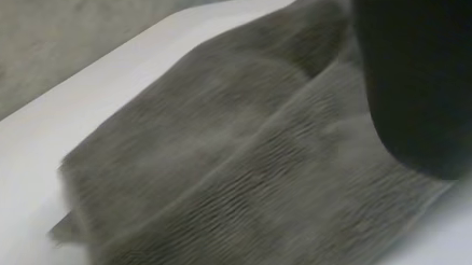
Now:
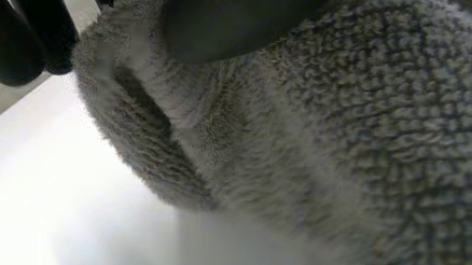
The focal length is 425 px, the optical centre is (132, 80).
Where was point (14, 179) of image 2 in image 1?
out of view
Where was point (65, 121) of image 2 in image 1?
out of view
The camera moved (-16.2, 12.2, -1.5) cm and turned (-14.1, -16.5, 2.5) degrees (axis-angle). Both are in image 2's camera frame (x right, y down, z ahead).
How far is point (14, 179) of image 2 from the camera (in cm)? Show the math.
In image 1: out of view, so can't triangulate
Depth by eye ≈ 43.3 cm
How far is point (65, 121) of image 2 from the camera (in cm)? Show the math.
In image 1: out of view, so can't triangulate
Depth by eye ≈ 48.3 cm
